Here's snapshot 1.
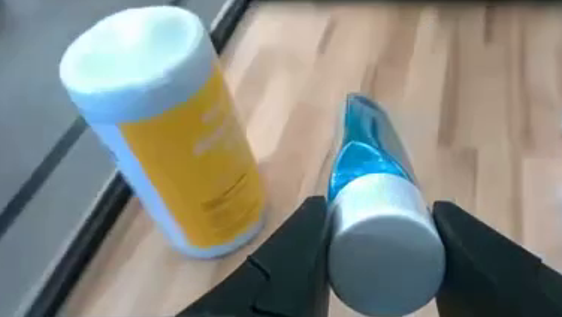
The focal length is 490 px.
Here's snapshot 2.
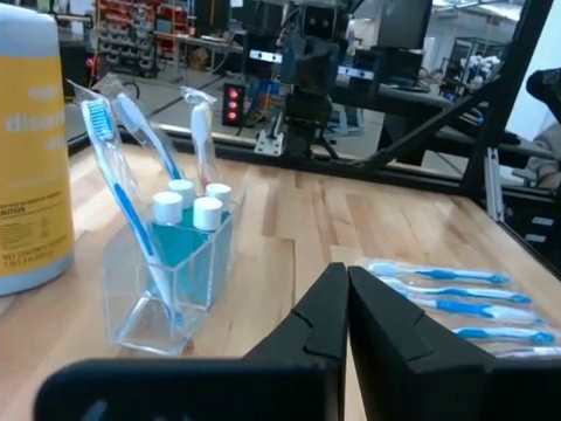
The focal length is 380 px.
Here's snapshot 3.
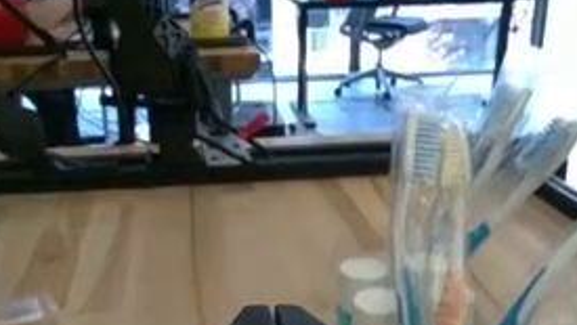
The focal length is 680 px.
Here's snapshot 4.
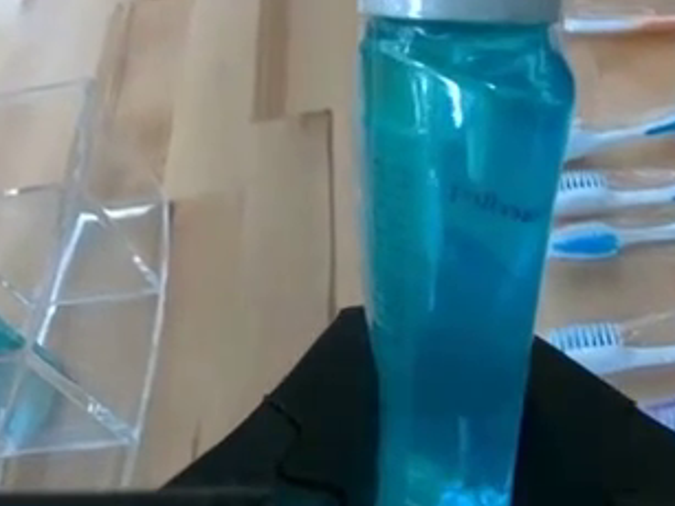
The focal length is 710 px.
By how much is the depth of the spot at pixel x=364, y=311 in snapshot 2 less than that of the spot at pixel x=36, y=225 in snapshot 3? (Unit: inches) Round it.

21 inches

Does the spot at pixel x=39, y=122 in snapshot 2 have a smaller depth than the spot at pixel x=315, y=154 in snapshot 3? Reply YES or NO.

YES

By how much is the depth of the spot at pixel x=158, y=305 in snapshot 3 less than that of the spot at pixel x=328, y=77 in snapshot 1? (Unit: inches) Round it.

6 inches

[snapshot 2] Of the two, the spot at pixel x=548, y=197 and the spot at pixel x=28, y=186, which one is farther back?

the spot at pixel x=548, y=197

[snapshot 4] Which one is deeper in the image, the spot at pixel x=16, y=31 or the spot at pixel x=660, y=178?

the spot at pixel x=16, y=31

